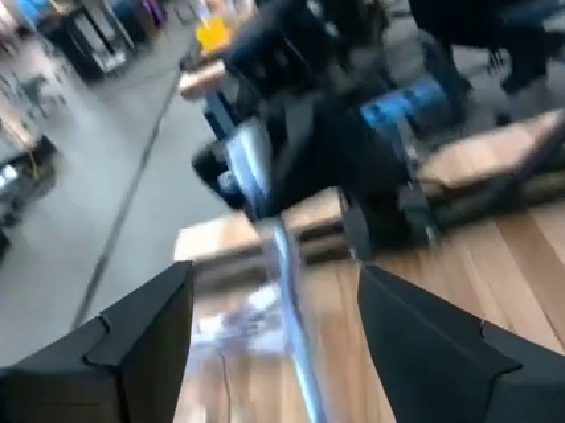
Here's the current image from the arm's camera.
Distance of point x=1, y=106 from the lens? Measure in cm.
420.4cm

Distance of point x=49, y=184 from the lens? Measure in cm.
378.0cm

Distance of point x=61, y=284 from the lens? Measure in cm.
252.3cm

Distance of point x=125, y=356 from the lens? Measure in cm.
6.0cm

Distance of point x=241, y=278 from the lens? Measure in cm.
69.9cm

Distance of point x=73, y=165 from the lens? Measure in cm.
385.7cm

